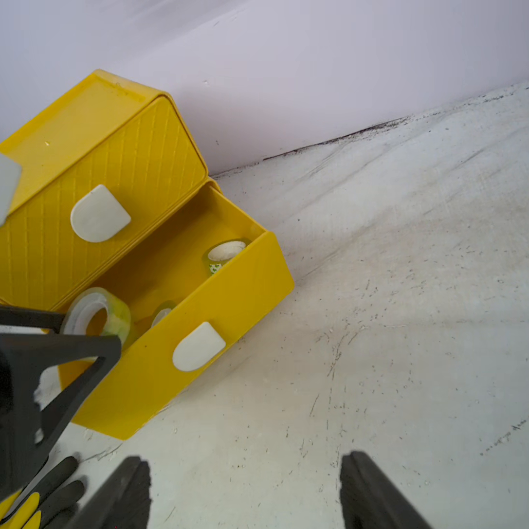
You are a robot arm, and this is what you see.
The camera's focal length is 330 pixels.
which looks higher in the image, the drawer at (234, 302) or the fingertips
the drawer at (234, 302)
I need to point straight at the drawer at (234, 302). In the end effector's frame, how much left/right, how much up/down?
left 0.007 m, then down 0.033 m
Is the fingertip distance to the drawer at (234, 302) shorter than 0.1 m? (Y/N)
N
